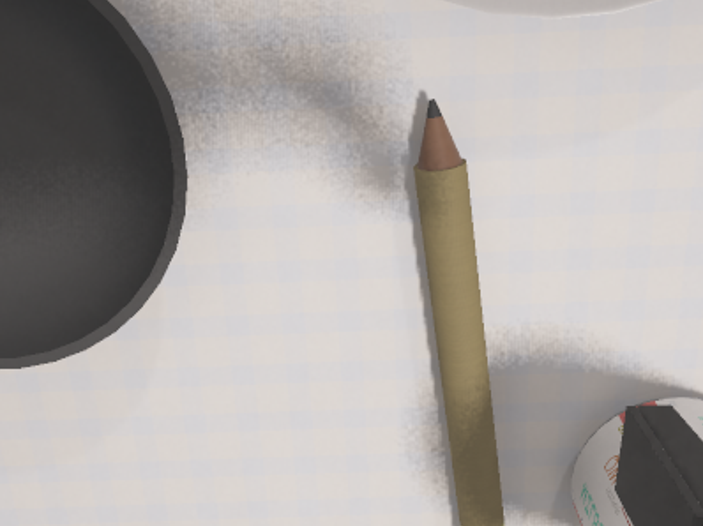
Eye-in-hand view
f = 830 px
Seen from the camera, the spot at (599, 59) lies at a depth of 20cm.
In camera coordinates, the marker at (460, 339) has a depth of 21cm.
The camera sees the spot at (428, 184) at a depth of 20cm.
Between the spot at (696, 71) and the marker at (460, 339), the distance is 9cm.
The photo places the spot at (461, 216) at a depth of 20cm.
